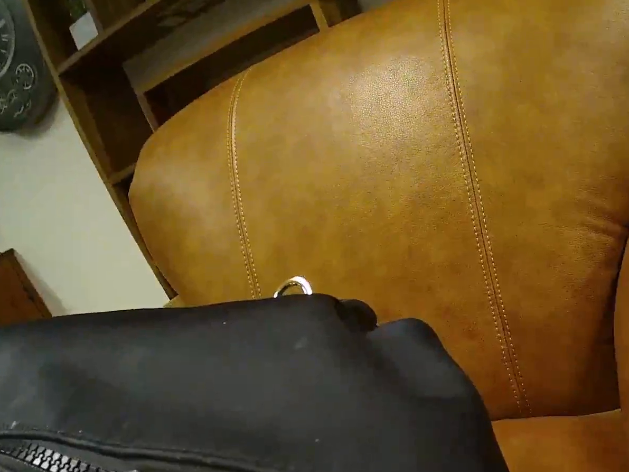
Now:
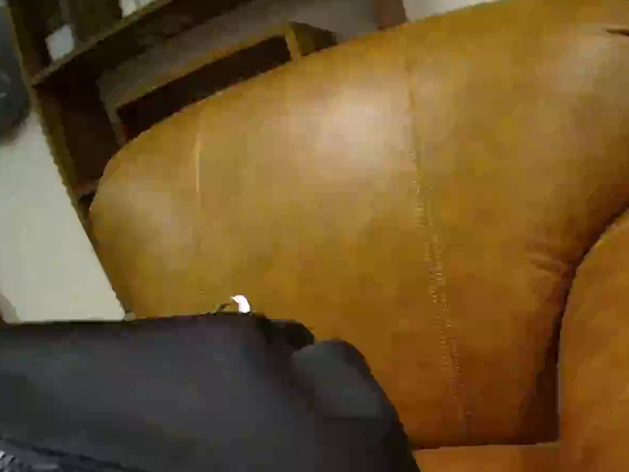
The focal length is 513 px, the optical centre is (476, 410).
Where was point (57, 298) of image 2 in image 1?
[102, 288]
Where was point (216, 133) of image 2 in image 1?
[252, 110]
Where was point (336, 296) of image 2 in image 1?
[383, 270]
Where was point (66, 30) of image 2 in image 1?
[88, 18]
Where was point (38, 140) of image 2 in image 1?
[68, 129]
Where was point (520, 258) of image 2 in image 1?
[570, 221]
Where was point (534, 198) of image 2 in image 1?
[583, 158]
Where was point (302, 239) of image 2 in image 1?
[346, 213]
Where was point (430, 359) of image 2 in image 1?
[481, 331]
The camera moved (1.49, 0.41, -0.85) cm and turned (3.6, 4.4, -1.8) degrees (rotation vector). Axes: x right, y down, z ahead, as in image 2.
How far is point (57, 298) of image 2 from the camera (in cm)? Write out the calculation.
Match in image 1: (102, 288)
Lens distortion: too large to triangulate
Estimated depth ≈ 194.4 cm
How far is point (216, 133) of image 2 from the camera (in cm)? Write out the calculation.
Match in image 1: (252, 110)
Lens distortion: too large to triangulate
Estimated depth ≈ 58.5 cm
